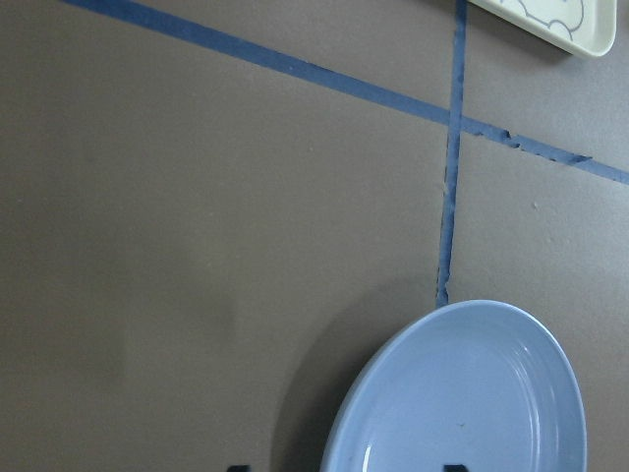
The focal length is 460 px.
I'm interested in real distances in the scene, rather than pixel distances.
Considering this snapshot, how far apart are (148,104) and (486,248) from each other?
21.8cm

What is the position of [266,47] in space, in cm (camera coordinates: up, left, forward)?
(9.5, 2.4, 22.8)

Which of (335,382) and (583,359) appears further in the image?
(583,359)

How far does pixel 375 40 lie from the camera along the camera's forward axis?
0.260 metres

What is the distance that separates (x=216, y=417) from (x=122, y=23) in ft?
0.591

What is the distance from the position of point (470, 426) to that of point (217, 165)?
21.5 cm

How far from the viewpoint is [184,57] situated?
209mm

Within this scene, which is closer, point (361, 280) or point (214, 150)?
point (214, 150)

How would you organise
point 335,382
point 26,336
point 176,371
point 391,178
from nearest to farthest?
point 26,336 → point 176,371 → point 335,382 → point 391,178

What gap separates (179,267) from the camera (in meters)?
0.205

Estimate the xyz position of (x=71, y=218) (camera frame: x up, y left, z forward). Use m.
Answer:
(0.008, 0.099, 0.186)

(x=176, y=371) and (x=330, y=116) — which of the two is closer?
(x=176, y=371)

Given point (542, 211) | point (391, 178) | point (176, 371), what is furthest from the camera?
point (542, 211)

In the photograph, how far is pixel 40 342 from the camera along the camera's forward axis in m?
0.179

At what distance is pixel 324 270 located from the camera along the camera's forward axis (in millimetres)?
240

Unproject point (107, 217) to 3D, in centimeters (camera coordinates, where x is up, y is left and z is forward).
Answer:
(0.9, 8.7, 19.2)

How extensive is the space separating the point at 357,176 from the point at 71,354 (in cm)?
16.1

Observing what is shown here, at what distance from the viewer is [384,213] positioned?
26.0cm

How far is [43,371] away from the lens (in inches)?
7.06

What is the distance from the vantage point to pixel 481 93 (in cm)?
29.9

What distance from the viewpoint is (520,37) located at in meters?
0.318

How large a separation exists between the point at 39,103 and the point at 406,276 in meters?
0.198

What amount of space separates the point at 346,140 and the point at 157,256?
0.116m
